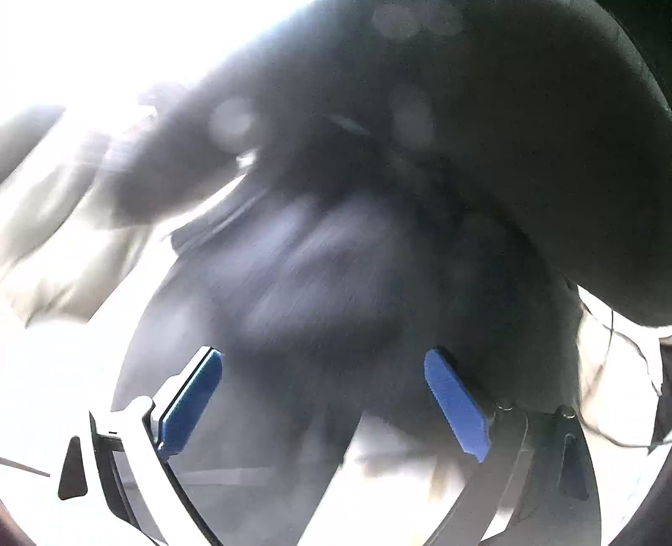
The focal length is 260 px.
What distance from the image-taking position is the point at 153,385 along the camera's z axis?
0.187m

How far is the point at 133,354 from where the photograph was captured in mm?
203
